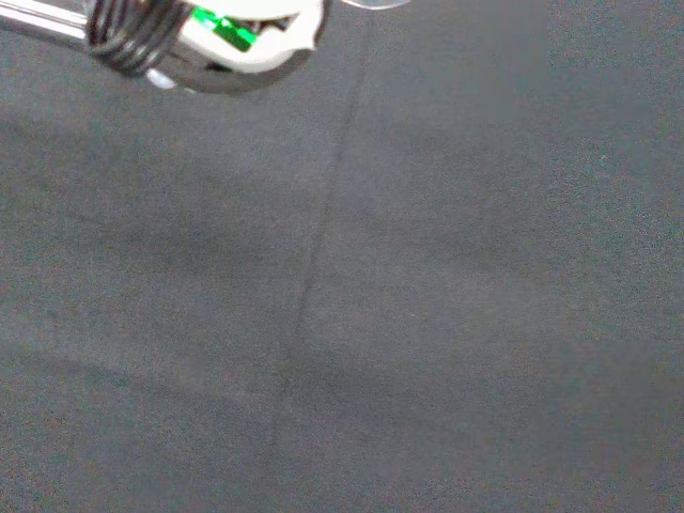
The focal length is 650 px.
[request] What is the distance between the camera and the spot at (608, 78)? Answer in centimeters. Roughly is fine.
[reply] It's roughly 39 cm from the lens.
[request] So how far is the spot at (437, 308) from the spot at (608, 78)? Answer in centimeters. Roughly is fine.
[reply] Approximately 20 cm.
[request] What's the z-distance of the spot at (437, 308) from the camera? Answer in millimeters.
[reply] Looks like 284 mm.
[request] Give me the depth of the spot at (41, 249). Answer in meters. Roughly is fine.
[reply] I'd estimate 0.26 m.
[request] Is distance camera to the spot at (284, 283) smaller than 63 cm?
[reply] yep
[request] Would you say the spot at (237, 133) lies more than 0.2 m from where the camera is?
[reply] yep
